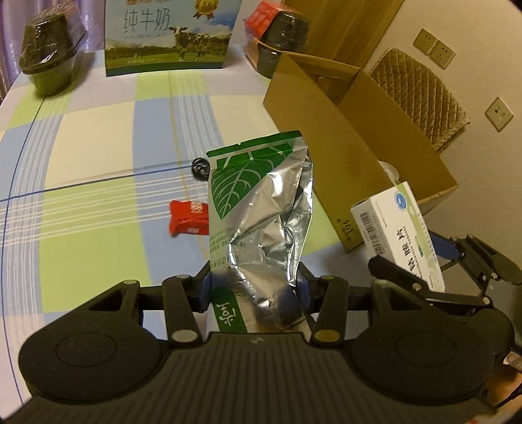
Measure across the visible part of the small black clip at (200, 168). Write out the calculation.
True span ≈ 3.4 cm
Endpoints: (200, 157), (200, 181)
Span in pixels = 181 − 157 = 24 px
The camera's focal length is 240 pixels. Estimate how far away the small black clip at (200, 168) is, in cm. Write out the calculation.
Distance = focal length × true span ÷ span in pixels = 240 × 3.4 ÷ 24 = 34.0 cm
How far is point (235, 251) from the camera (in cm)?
12.5
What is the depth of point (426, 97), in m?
0.642
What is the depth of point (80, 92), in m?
0.358
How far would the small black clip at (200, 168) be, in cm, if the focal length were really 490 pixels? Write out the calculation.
Distance = focal length × true span ÷ span in pixels = 490 × 3.4 ÷ 24 = 69.4 cm
